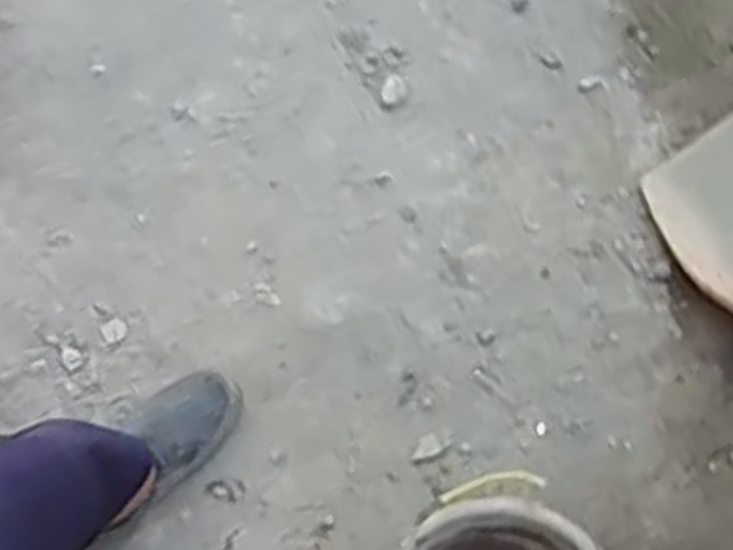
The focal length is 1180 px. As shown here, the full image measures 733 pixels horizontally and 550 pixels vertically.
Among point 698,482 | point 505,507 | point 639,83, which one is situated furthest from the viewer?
point 639,83

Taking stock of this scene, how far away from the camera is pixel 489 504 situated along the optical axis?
1.234m

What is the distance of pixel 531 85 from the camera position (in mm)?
1610

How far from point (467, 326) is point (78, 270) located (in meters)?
0.501

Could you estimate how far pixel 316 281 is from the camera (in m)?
1.527

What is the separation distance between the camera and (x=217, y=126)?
1.606m

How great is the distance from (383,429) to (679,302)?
410 mm

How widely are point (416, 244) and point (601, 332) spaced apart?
0.263 metres

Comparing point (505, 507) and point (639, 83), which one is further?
point (639, 83)

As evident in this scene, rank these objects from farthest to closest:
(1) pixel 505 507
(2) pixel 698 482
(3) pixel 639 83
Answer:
(3) pixel 639 83 → (2) pixel 698 482 → (1) pixel 505 507

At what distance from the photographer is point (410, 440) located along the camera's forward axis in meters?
1.458

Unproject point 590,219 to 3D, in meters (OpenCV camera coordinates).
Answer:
(0.291, -0.072, 1.521)

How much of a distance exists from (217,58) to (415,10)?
0.901 ft

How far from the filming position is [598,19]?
1627 mm

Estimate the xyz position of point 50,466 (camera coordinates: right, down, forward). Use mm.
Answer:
(-226, 139, 867)

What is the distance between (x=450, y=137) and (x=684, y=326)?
0.399m

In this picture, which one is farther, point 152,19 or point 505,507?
point 152,19

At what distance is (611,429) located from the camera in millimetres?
1432

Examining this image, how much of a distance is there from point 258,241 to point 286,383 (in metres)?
0.191

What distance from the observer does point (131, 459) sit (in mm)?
1029

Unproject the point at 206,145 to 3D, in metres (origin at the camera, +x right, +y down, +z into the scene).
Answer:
(-0.207, -0.166, 1.597)

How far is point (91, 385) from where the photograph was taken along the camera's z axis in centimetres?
150.8

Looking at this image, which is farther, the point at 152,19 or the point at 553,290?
the point at 152,19
